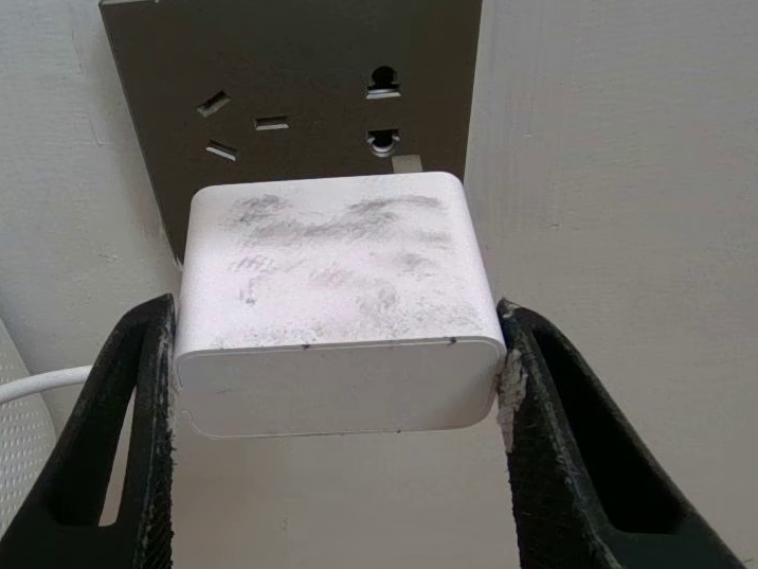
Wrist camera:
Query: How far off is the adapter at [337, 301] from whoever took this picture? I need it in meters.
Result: 0.119m
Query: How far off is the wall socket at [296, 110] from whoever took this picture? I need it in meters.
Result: 0.174m
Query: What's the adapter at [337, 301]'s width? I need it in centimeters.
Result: 5.4cm
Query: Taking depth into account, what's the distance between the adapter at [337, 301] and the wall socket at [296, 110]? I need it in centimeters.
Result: 7.5cm
